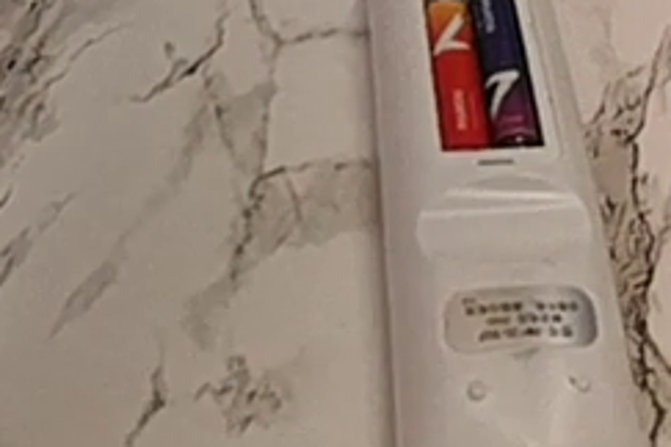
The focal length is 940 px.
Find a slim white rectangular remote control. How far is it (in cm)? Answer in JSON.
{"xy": [520, 440], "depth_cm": 14.9}
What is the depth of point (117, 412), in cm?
17.8
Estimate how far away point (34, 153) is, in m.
0.219
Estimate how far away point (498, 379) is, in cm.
15.5
